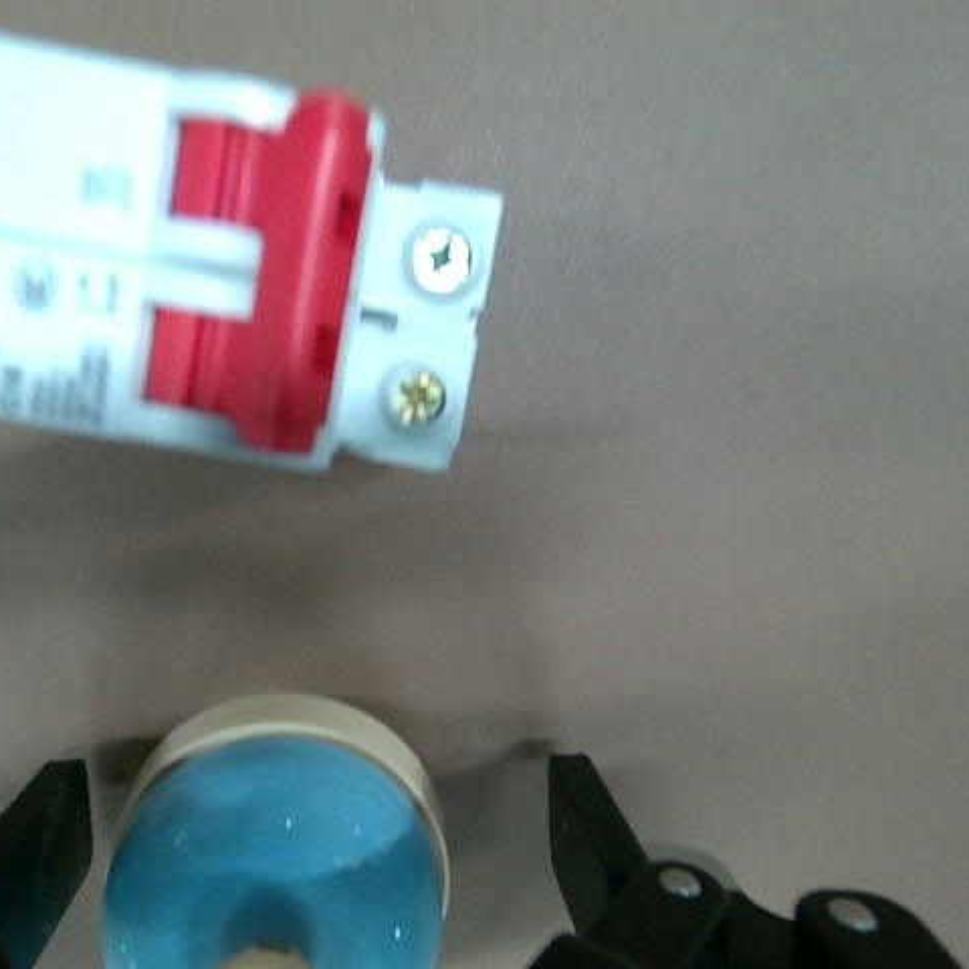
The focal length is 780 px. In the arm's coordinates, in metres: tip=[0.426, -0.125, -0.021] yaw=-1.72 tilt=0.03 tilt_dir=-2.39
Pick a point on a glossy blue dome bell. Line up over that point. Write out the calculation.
Glossy blue dome bell: at (277, 858)
Going straight down, the gripper lands at: (318, 772)
Offset right in the image ~ -0.004 m
Offset up in the image ~ 0.009 m (measured parallel to the ground, though from here the point appears below the landing spot)
Image right, in the arm's axes = (cos(yaw), sin(yaw)) = (cos(-1.72), sin(-1.72)) = (-0.149, -0.989)
Image up, in the arm's axes = (-sin(yaw), cos(yaw)) = (0.989, -0.149)
Move = offset right * image right + offset up * image up = -0.004 * (-0.149, -0.989) + 0.009 * (0.989, -0.149) = (0.009, 0.003) m
New position = tip + move = (0.426, -0.125) + (0.009, 0.003) = (0.435, -0.122) m
Distance to move = sqrt(0.009**2 + 0.003**2) = 0.009 m
Lined up before moving (within 0.02 m)? 0.009 < 0.02, so yes
